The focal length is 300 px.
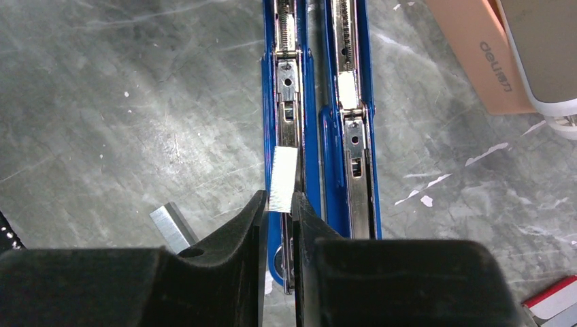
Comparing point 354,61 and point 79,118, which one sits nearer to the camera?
point 354,61

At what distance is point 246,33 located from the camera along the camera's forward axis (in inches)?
7.26

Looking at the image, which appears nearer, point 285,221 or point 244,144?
point 285,221

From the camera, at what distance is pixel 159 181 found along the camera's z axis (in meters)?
0.195

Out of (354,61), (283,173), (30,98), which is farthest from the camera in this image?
(30,98)

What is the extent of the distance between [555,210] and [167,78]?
0.271m

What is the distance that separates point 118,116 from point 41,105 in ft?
0.167

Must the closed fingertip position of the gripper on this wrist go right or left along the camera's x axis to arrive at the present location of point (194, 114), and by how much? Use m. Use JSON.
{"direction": "left", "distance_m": 0.059}

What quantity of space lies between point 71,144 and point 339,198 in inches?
7.01

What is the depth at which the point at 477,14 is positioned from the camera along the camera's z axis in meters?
0.149

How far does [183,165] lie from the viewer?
194 mm

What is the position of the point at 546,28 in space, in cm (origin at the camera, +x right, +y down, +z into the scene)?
(10.8, -5.7, 12.5)

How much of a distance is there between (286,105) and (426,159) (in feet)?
0.329

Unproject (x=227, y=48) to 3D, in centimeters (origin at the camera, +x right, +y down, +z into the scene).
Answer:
(-4.2, -7.1, 18.5)

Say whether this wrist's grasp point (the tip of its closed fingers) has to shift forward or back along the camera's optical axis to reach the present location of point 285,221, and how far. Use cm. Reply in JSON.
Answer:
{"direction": "forward", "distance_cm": 1.9}

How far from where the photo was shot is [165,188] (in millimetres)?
196

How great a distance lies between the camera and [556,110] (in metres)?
0.115

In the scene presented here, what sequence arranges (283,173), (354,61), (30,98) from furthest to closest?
(30,98) → (354,61) → (283,173)

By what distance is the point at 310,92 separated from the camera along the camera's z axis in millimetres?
181

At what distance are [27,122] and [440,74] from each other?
0.885ft

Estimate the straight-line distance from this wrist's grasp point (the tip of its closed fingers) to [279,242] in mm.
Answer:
40

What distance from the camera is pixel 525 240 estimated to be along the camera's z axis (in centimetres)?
19.8

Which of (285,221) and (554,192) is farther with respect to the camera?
(554,192)

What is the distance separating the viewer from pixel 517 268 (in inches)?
7.90

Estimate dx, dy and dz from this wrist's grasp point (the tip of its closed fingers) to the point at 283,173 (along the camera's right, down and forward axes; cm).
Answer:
(0.0, -1.3, 0.0)

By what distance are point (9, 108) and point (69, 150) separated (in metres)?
0.046

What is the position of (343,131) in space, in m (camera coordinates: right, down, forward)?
(0.028, -0.017, 0.164)
